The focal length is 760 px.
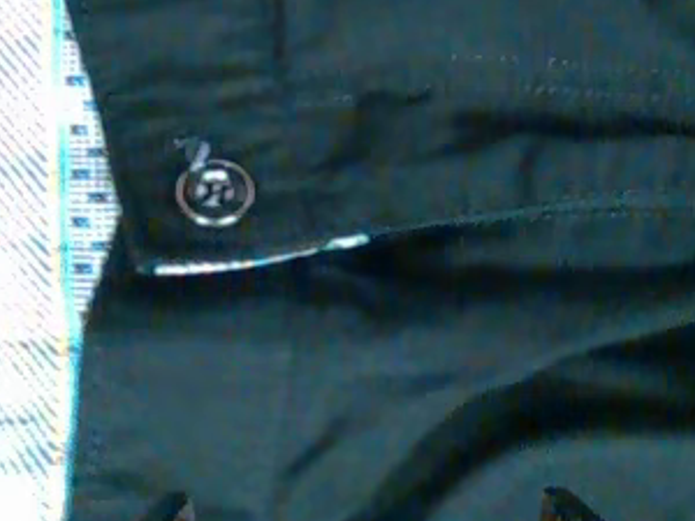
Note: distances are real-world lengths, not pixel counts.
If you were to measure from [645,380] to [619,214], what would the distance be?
42 millimetres

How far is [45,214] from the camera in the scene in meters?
0.168

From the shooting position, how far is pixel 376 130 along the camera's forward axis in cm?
18.0

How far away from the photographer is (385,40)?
18.2 centimetres

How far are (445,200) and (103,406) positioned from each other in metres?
0.092

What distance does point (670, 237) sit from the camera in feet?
0.616

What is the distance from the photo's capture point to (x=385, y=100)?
0.593ft

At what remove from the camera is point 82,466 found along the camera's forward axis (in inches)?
6.63

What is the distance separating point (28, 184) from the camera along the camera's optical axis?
16.8 cm

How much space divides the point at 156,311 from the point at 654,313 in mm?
122

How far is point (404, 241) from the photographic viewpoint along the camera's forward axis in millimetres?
180

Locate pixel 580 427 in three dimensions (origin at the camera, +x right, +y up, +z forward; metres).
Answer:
(0.057, -0.041, 0.182)

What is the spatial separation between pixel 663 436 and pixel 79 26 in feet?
0.555

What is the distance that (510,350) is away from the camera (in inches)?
7.14

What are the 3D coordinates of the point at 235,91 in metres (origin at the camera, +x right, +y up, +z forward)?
(-0.026, 0.039, 0.176)

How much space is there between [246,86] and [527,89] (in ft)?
0.223

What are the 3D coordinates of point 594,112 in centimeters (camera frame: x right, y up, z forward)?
(6.2, 3.7, 18.6)

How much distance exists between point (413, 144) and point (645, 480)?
101 millimetres
